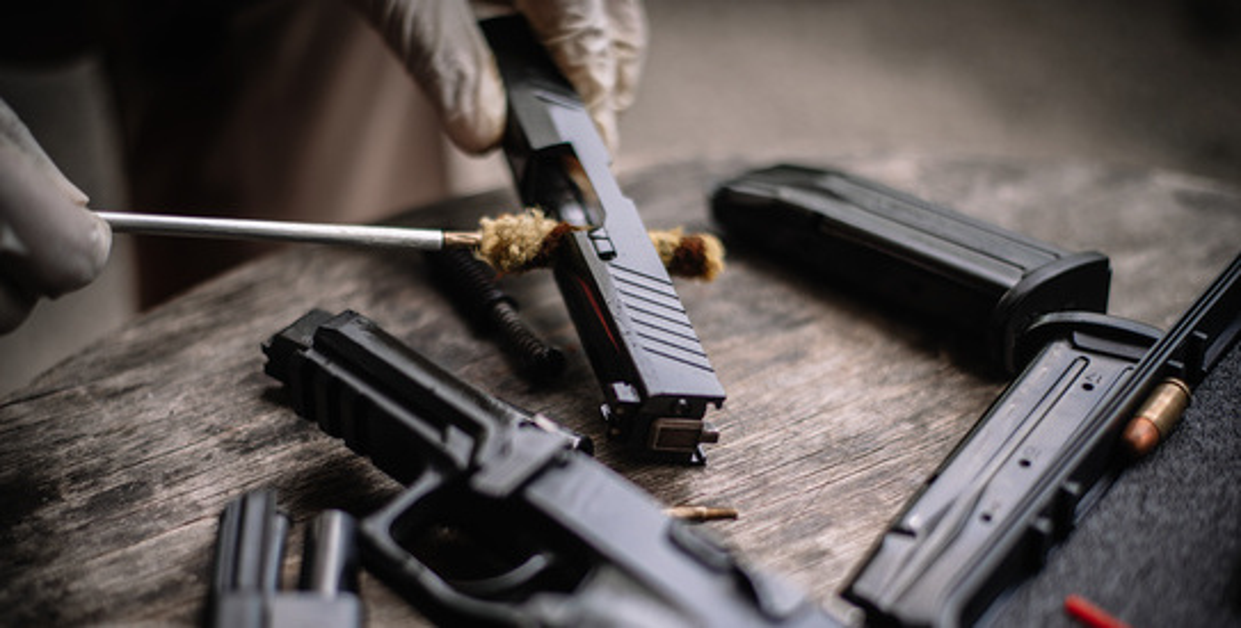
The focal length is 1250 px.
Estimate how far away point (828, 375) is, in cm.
47.9
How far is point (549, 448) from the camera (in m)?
0.374
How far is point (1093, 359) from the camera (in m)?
0.439
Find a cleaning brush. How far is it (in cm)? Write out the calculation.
Location: (487, 238)
Edges: (99, 215), (721, 252)
Size in pixels = √((721 − 99)² + (252 − 215)²) = 623 px
True size ≈ 23.0 cm
Distance from the camera = focal length × true size / size in pixels = 1250 × 23.0 / 623 = 46.1 cm
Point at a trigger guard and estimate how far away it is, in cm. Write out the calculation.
Location: (430, 578)
Edges: (362, 524), (513, 608)
Size in pixels = √((513 − 362)² + (608 − 524)²) = 173 px
True size ≈ 5.0 cm
Distance from the camera = focal length × true size / size in pixels = 1250 × 5.0 / 173 = 36.1 cm
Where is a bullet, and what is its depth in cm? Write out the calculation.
Location: (1157, 416)
Edges: (1130, 453), (1182, 382)
Size in pixels = √((1182 − 1130)² + (453 − 382)²) = 88 px
True size ≈ 2.9 cm
Distance from the camera = focal length × true size / size in pixels = 1250 × 2.9 / 88 = 41.2 cm
